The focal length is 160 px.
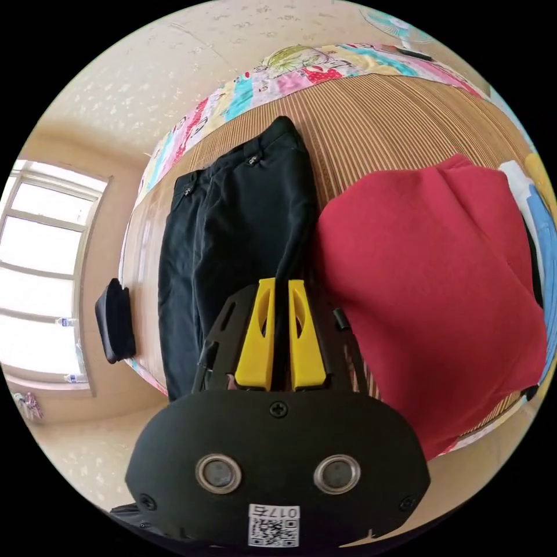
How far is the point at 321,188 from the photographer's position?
0.19 meters

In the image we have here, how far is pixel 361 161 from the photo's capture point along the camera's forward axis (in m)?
0.17

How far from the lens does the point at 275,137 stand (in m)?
0.21

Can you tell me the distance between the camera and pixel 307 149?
8.07 inches
